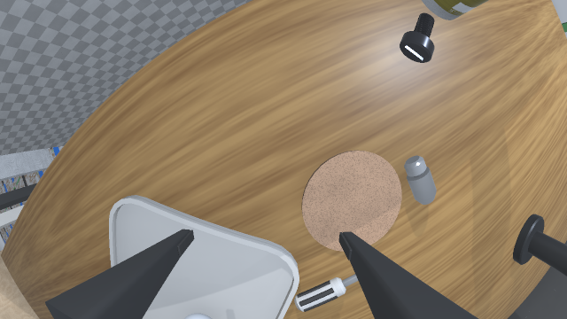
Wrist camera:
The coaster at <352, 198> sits 18 cm from the camera.
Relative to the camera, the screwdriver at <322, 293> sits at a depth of 18 cm.
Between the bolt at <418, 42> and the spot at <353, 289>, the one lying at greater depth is the spot at <353, 289>.
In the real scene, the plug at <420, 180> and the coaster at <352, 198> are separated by 6 cm, point to point.
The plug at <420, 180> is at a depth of 16 cm.
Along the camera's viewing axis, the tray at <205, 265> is 19 cm out.
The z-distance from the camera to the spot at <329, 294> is 18 cm.
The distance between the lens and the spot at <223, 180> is 18 cm.
